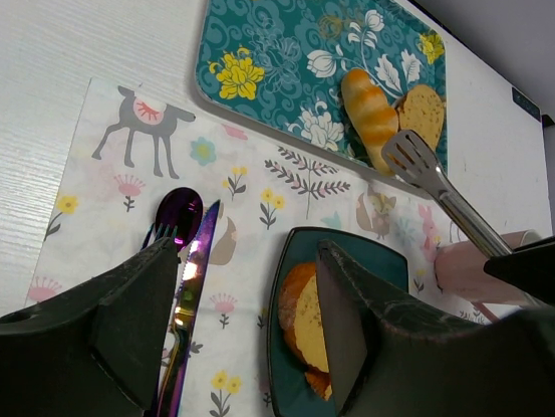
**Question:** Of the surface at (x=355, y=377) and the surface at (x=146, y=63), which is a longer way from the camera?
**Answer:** The surface at (x=146, y=63).

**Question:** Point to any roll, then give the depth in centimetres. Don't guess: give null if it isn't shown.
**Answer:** (x=369, y=114), 44.6 cm

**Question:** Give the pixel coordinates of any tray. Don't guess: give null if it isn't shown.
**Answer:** (x=277, y=49)

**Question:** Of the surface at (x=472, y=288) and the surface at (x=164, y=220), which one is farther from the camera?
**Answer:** The surface at (x=472, y=288).

